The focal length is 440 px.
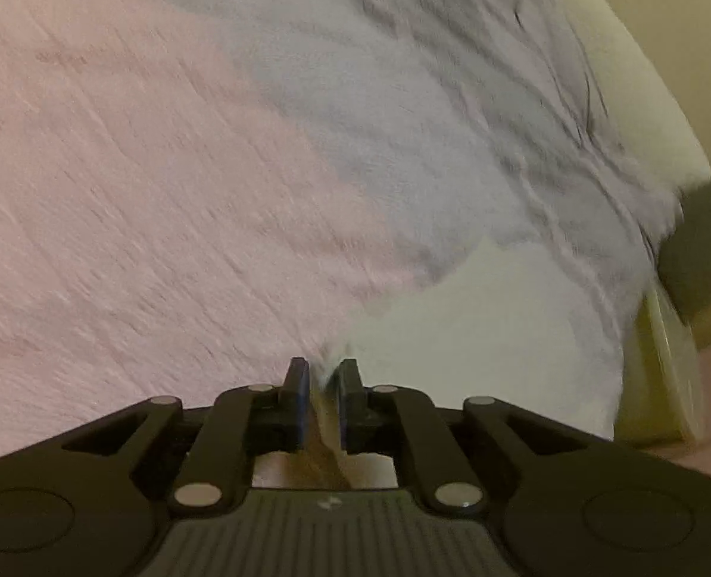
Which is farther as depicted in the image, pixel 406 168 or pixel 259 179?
pixel 406 168

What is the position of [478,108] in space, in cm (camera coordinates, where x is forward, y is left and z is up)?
(43.5, -13.3, 19.1)

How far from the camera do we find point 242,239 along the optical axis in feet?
0.67

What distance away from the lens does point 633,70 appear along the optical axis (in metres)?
0.72

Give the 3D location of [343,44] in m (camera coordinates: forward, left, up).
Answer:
(0.321, 0.008, 0.197)

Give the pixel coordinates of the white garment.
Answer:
[487,333]

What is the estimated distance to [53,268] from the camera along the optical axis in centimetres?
14.1

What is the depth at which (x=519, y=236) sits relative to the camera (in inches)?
14.95

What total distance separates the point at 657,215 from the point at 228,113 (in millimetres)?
847

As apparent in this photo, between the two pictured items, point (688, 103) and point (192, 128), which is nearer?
point (192, 128)

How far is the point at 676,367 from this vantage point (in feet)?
2.46

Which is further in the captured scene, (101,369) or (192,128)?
(192,128)

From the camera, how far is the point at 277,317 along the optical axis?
199 millimetres

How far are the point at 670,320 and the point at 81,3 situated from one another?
43.73 inches

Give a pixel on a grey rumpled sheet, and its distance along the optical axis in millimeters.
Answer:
[457,89], 420 millimeters

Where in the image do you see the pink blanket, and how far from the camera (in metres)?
(70,149), 0.159 metres

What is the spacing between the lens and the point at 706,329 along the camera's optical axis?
99.5 cm

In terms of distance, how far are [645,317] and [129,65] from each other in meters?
0.94

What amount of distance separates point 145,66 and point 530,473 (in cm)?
24.5

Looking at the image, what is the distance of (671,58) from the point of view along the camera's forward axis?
695mm
